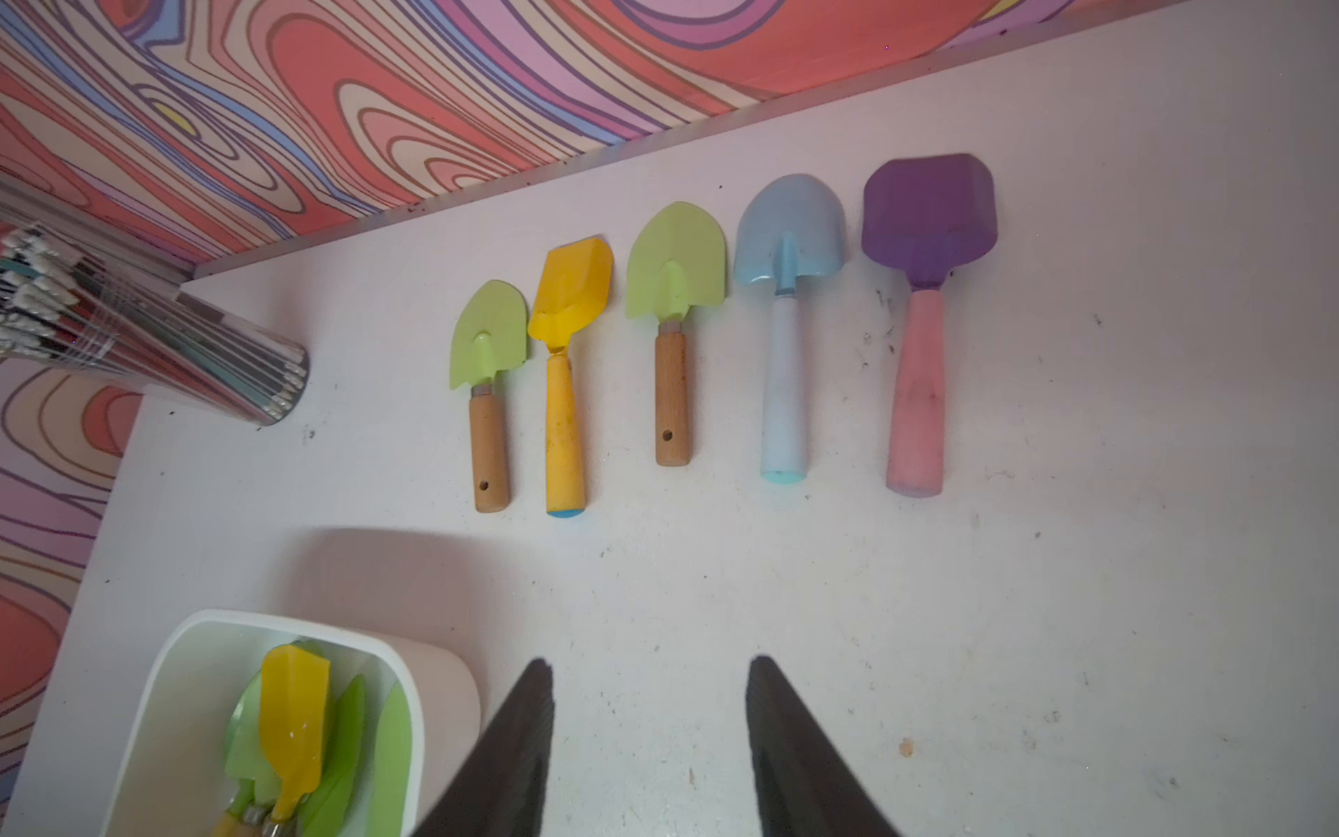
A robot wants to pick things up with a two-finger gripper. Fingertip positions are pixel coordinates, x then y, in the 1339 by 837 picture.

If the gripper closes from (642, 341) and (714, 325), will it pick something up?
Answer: Yes

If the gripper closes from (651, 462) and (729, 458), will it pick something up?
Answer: No

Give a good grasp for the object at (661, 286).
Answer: [[626, 338], [722, 328]]

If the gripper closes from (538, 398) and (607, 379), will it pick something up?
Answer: Yes

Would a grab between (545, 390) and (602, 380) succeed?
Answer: Yes

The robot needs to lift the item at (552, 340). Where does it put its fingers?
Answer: [[539, 382], [610, 391]]

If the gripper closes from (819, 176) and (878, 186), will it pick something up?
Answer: No

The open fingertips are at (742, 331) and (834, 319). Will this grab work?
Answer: Yes

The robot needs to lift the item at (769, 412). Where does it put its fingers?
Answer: [[757, 322], [819, 314]]

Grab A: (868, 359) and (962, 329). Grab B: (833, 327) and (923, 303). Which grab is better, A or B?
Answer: A

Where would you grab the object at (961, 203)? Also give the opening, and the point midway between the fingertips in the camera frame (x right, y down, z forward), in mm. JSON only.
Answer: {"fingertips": [[882, 311], [958, 315]], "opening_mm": 39, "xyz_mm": [159, -57, 273]}

